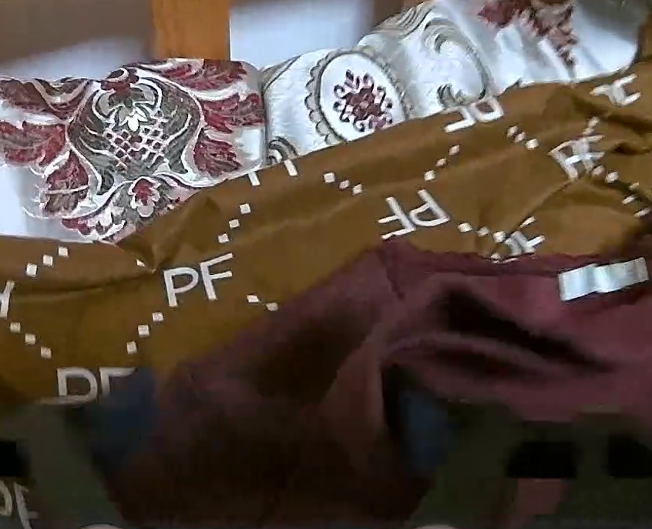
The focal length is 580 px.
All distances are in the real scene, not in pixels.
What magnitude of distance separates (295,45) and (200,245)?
187mm

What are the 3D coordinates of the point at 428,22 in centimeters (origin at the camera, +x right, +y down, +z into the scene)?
(7.1, -15.9, 35.3)

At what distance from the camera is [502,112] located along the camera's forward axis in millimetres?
273

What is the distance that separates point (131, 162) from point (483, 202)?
0.582 ft

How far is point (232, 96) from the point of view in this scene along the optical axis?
0.312m

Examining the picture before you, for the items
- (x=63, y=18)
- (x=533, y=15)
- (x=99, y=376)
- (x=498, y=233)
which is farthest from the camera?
(x=533, y=15)

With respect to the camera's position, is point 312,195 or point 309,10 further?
point 309,10

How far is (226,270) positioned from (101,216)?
2.83 inches

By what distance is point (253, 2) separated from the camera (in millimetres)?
340

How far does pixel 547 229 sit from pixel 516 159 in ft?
0.133

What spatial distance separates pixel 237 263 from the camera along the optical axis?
0.826ft

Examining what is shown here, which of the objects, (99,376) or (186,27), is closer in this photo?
(99,376)

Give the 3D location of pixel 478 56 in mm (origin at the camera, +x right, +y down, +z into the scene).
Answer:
(103, -136, 353)

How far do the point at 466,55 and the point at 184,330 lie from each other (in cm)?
25.5

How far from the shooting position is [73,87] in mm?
285

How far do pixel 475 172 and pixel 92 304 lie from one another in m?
0.191

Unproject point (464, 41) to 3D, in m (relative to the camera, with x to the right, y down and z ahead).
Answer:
(0.095, -0.147, 0.354)

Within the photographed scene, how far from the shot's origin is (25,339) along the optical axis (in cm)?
21.0

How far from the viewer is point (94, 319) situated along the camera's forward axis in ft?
0.747

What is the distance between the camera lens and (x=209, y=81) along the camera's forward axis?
30.9 cm

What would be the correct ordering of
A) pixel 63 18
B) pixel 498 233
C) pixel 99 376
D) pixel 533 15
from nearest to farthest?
pixel 99 376 < pixel 498 233 < pixel 63 18 < pixel 533 15

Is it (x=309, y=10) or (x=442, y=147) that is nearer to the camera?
(x=442, y=147)

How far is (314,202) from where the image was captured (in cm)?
26.0
